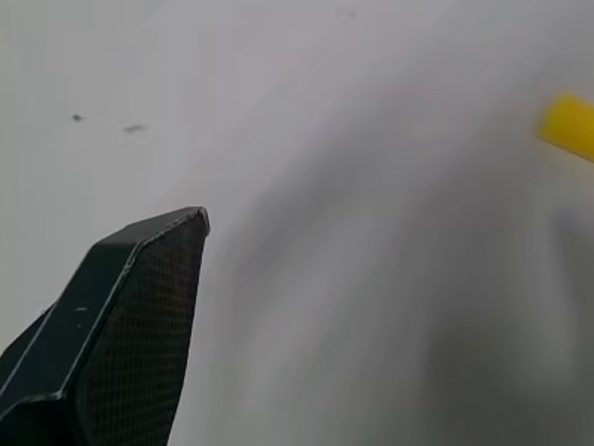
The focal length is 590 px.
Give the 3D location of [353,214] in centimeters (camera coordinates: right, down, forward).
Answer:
(1.4, -0.2, 14.8)

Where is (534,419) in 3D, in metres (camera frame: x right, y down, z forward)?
(0.047, 0.039, 0.116)

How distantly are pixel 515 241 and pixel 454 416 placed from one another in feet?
0.14

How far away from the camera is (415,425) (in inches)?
4.79

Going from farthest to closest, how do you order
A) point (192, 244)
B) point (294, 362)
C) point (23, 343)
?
1. point (294, 362)
2. point (192, 244)
3. point (23, 343)

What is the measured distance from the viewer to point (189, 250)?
9.7 cm

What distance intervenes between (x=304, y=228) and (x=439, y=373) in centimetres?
4.7

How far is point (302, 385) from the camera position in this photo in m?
0.13

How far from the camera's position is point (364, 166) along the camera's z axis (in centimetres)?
15.4

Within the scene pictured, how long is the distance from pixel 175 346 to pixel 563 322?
84mm

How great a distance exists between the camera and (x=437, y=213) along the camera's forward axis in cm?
14.5

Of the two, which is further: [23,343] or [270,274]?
[270,274]

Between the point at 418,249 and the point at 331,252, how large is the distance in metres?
0.02

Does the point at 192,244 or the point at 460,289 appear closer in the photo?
the point at 192,244

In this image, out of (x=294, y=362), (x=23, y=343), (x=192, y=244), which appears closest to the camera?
(x=23, y=343)

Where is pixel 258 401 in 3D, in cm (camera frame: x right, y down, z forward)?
(-0.8, 3.8, 12.7)

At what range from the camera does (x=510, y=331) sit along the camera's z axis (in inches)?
4.99

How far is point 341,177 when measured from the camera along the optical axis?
154 mm

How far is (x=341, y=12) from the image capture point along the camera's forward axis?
0.598 feet

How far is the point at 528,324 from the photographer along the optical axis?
0.13 m

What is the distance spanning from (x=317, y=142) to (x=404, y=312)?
53 mm

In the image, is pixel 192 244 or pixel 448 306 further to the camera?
pixel 448 306
